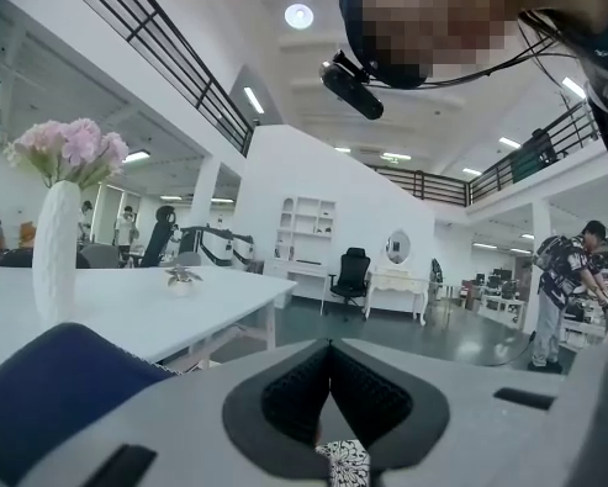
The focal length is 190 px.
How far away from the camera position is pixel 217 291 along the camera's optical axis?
1.770 ft

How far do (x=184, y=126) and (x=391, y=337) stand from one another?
3819mm

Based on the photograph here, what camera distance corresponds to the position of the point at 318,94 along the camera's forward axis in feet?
15.811

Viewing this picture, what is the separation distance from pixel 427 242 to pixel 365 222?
1.152 metres

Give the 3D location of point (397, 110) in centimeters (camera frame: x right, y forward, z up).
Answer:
(279.7, 463.9, 419.9)

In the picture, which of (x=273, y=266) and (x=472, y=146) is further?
(x=472, y=146)

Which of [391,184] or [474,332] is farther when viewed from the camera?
[391,184]

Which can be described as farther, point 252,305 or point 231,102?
point 231,102

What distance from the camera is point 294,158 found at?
336.7 cm

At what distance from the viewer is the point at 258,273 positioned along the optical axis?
2.800 m

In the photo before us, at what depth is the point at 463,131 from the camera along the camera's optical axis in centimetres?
392.8

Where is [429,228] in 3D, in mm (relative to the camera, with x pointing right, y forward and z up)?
(2186, 2813, 277)

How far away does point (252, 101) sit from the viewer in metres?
4.663

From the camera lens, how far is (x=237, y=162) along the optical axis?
3393mm

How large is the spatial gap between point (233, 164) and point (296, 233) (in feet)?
5.896

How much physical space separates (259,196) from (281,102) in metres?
3.272

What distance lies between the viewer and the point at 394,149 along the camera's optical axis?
643.8cm

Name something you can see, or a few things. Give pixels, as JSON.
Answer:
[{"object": "seat", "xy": [347, 481]}]
